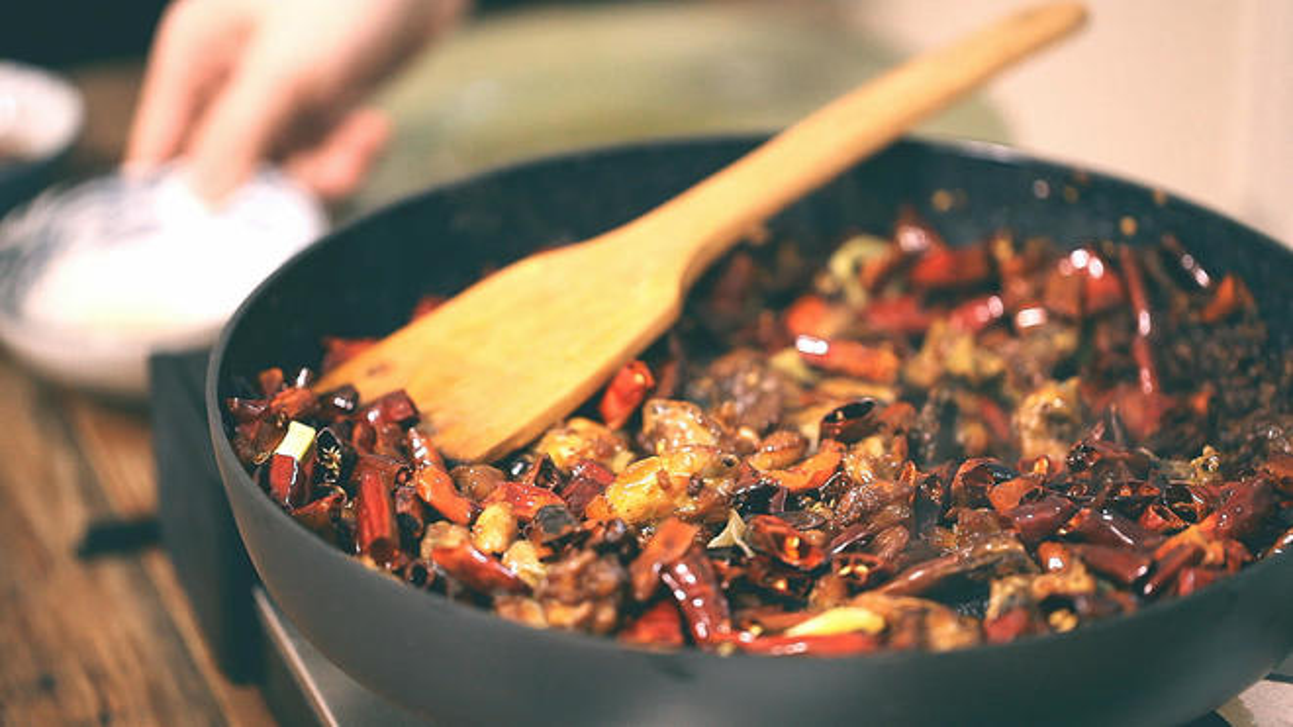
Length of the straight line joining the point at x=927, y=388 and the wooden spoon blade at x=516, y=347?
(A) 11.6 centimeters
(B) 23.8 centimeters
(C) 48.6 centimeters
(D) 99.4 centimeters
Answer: (A)
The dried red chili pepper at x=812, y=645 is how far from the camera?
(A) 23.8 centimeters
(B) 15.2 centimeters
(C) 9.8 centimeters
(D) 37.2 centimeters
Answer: (D)
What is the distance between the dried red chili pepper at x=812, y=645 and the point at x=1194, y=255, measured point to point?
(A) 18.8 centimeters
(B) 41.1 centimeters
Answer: (A)
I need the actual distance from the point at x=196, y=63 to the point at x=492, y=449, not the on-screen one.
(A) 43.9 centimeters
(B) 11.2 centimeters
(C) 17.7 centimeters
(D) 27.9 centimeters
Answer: (D)
